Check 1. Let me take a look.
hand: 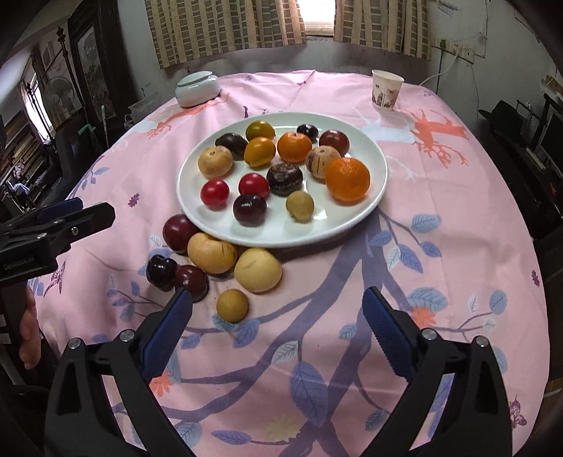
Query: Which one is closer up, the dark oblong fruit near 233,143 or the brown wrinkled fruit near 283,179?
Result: the brown wrinkled fruit
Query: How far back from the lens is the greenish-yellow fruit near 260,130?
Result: around 11.2 inches
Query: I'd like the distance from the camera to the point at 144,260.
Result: around 8.4 inches
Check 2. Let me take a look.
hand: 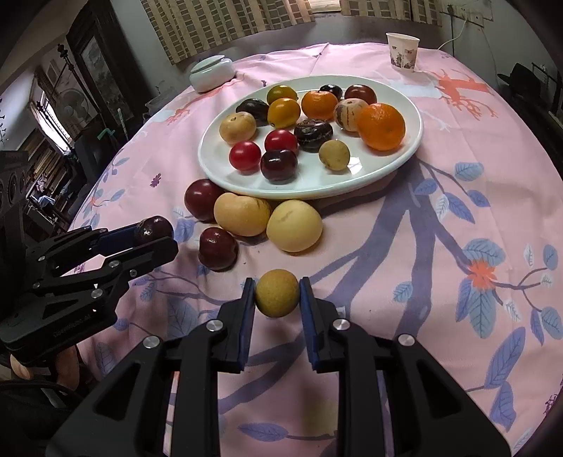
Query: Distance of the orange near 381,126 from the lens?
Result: around 6.3 inches
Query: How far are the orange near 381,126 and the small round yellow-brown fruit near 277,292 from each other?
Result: around 6.4 inches
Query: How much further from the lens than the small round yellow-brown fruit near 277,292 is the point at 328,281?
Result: around 1.4 inches
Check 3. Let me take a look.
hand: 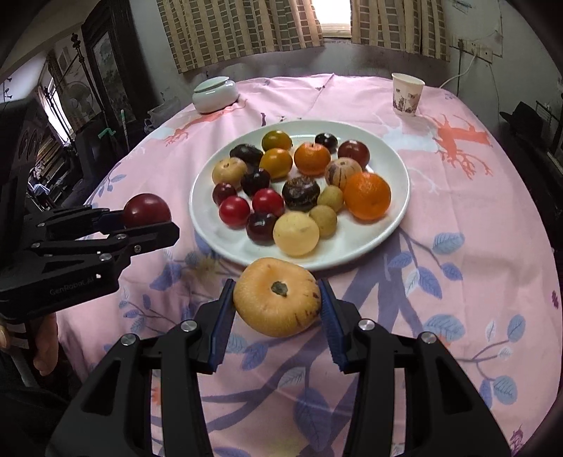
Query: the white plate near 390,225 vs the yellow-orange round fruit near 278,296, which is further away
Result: the white plate
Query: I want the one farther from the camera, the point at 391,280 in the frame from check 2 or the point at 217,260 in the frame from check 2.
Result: the point at 217,260 in the frame from check 2
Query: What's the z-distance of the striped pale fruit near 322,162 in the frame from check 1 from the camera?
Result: around 8.9 inches
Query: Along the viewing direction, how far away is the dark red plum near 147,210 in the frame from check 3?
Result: around 5.2 inches
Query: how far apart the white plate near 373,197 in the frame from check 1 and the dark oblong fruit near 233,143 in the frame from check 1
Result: around 7.5 inches
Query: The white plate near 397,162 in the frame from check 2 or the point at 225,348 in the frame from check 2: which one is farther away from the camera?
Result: the white plate near 397,162 in the frame from check 2
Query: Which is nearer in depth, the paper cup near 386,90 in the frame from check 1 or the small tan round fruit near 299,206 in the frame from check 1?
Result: the small tan round fruit
